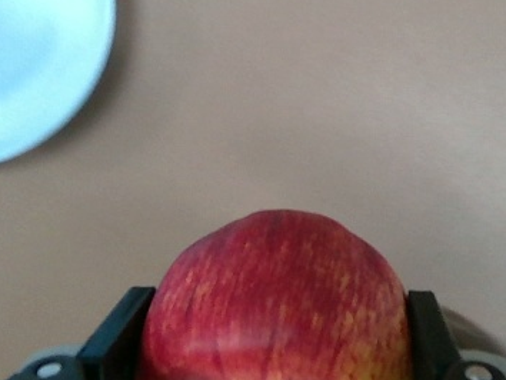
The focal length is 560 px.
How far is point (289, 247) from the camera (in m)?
0.134
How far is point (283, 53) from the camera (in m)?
0.365
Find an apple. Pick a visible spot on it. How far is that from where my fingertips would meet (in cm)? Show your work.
Where the fingertips would meet: at (281, 332), depth: about 16.4 cm
Apple: at (275, 346), depth: about 11.7 cm
Forward = object depth - fingertip depth = 11.7 - 16.4 = -4.7 cm
Right of the fingertips: about 0.2 cm
Down from the fingertips: about -1.5 cm
Total distance = sqrt(forward^2 + right^2 + down^2) = sqrt((-4.7)^2 + 0.2^2 + (-1.5)^2) = 4.9 cm
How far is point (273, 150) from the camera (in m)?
0.375
